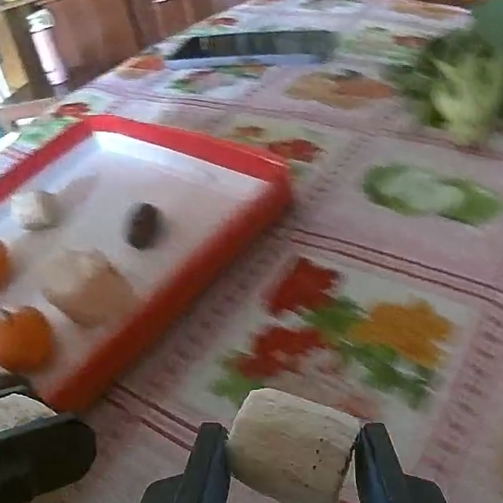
i need the depth for the pale cylindrical chunk @ (x=288, y=447)
0.106 m

Planning a pinch grasp: is the pale cylindrical chunk @ (x=288, y=447) narrower than the 0.05 m finger gap? Answer yes or no.
Yes

Which has the larger distance to the camera, the phone or the red-rimmed white tray?
The phone

